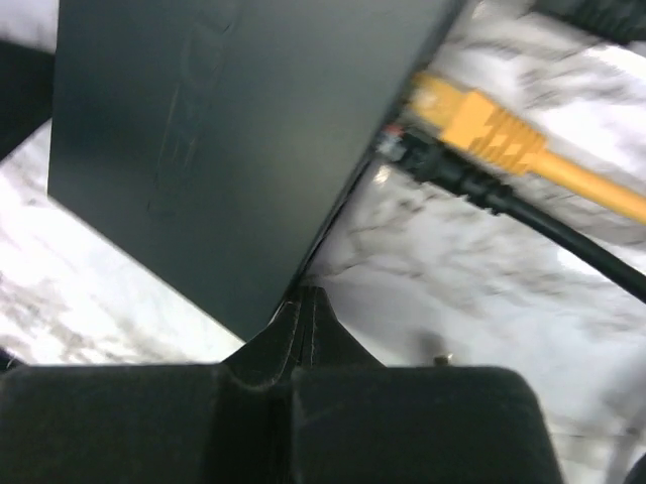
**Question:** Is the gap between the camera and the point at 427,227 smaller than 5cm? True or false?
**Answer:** false

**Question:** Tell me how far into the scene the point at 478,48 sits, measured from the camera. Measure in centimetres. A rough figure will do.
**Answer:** 10cm

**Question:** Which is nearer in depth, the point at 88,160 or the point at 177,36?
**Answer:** the point at 177,36

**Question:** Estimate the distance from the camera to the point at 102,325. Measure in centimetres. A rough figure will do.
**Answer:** 22cm

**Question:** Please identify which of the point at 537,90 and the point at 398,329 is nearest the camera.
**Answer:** the point at 537,90

